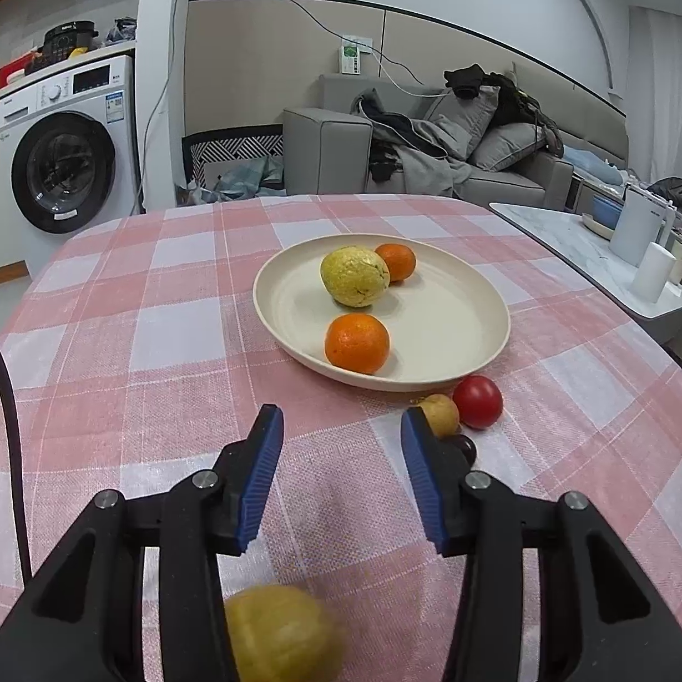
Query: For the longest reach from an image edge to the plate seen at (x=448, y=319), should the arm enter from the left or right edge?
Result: Left
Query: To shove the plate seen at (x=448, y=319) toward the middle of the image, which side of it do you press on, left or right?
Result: Right
